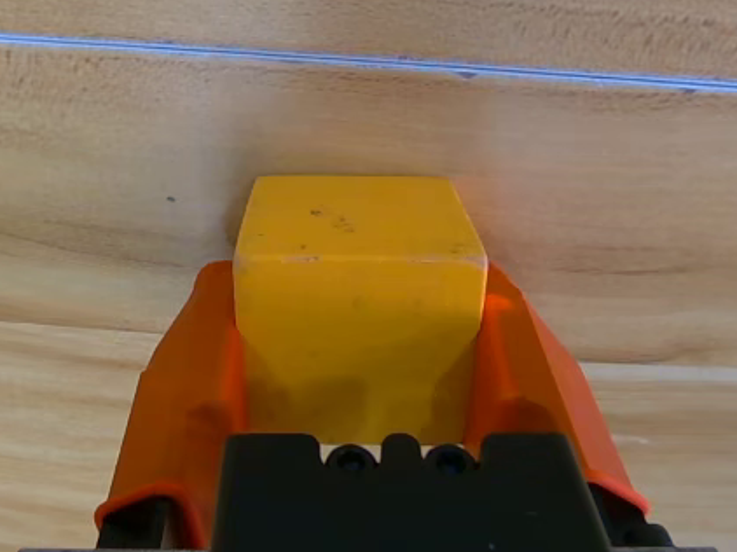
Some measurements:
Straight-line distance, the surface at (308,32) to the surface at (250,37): 1.1 centimetres.
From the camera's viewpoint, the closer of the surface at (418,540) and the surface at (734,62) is the surface at (418,540).
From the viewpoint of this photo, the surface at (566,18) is 12.7 centimetres away.
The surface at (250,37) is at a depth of 12.7 centimetres.
